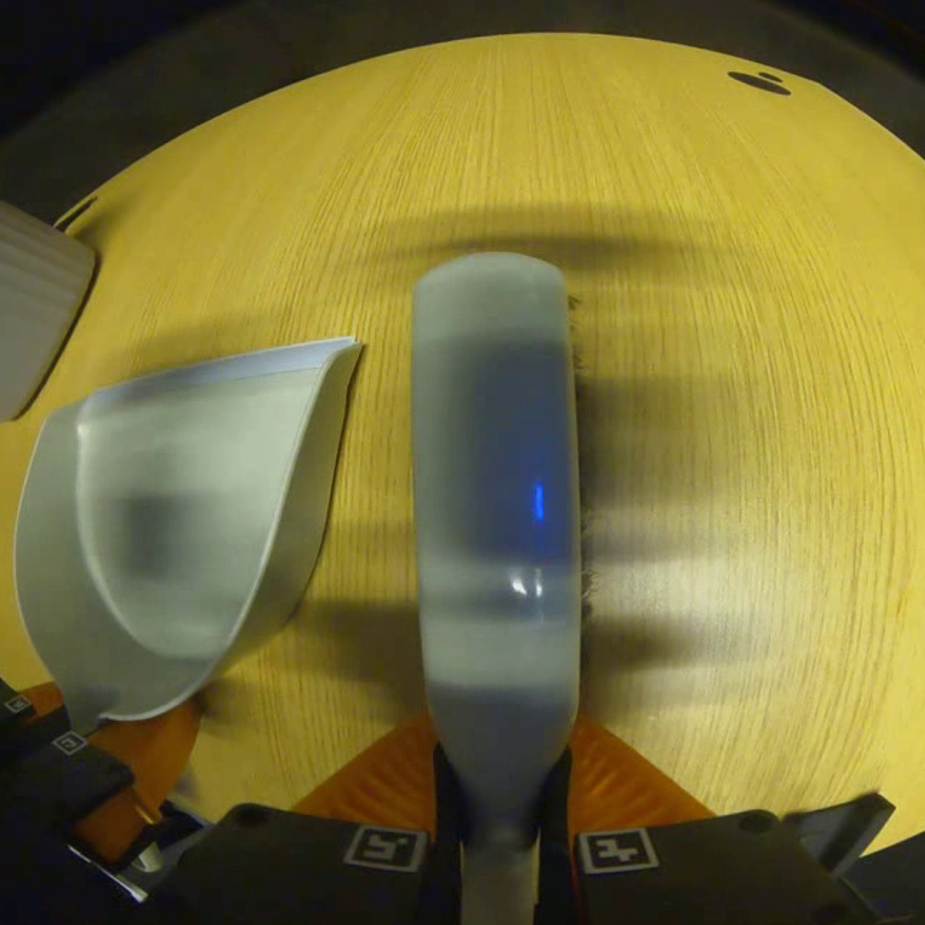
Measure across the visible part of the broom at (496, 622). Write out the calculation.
Actual span ≈ 3.8 cm
Edge pixels: (419, 625), (580, 620)
Span in the image = √((580 - 419)² + (625 - 620)²) = 161 px
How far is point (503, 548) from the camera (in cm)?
9.8
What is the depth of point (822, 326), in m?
0.126
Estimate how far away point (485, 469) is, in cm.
9.7
